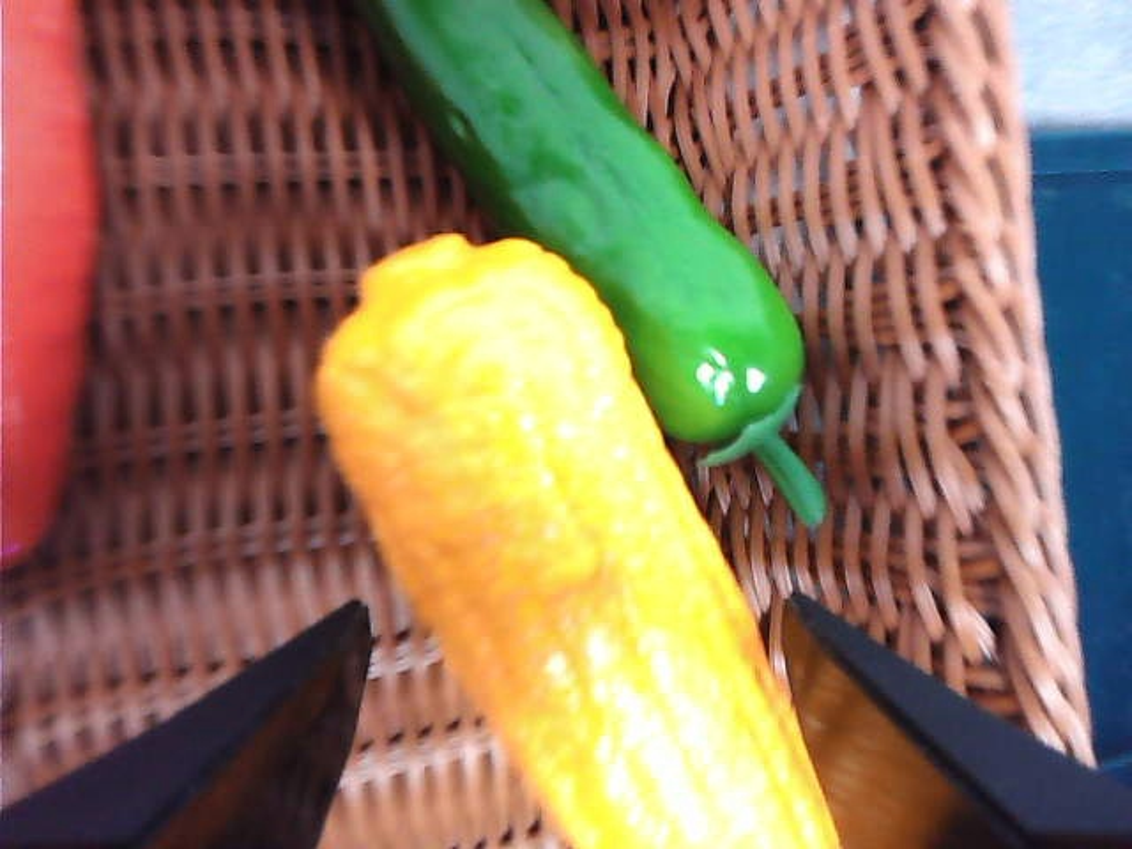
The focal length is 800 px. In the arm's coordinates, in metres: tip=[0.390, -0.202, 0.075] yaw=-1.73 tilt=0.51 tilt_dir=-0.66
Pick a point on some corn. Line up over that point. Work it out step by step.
Corn: at (550, 584)
Where the gripper would land: (585, 618)
Offset right in the image ≈ -0.007 m
Offset up in the image ≈ 0.007 m
Image right, in the arm's axes = (cos(yaw), sin(yaw)) = (cos(-1.73), sin(-1.73)) = (-0.159, -0.987)
Image up, in the arm's axes = (-sin(yaw), cos(yaw)) = (0.987, -0.159)
Move = offset right × image right + offset up × image up = -0.007 × (-0.159, -0.987) + 0.007 × (0.987, -0.159) = (0.008, 0.006) m
Target = tip + move = (0.390, -0.202) + (0.008, 0.006) = (0.398, -0.196) m
Distance to move = √(0.008² + 0.006²) = 0.010 m
Already lined up (within 0.02 m)? 0.010 < 0.02, so yes
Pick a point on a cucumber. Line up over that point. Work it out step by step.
Cucumber: at (602, 195)
Where the gripper would land: (585, 618)
Offset right in the image ≈ 0.005 m
Offset up in the image ≈ 0.070 m
Image right, in the arm's axes = (cos(yaw), sin(yaw)) = (cos(-1.73), sin(-1.73)) = (-0.159, -0.987)
Image up, in the arm's axes = (-sin(yaw), cos(yaw)) = (0.987, -0.159)
Move = offset right × image right + offset up × image up = 0.005 × (-0.159, -0.987) + 0.070 × (0.987, -0.159) = (0.068, -0.016) m
Target = tip + move = (0.390, -0.202) + (0.068, -0.016) = (0.458, -0.218) m
Distance to move = √(0.068² + (-0.016)²) = 0.070 m
Already lined up (within 0.02 m)? 0.070 ≥ 0.02, so no
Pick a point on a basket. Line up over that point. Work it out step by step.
Basket: at (230, 352)
Where the gripper would land: (585, 618)
Offset right in the image ≈ -0.057 m
Offset up in the image ≈ 0.046 m
Image right, in the arm's axes = (cos(yaw), sin(yaw)) = (cos(-1.73), sin(-1.73)) = (-0.159, -0.987)
Image up, in the arm's axes = (-sin(yaw), cos(yaw)) = (0.987, -0.159)
Move = offset right × image right + offset up × image up = -0.057 × (-0.159, -0.987) + 0.046 × (0.987, -0.159) = (0.054, 0.049) m
Target = tip + move = (0.390, -0.202) + (0.054, 0.049) = (0.444, -0.153) m
Distance to move = √(0.054² + 0.049²) = 0.073 m
Already lined up (within 0.02 m)? 0.073 ≥ 0.02, so no
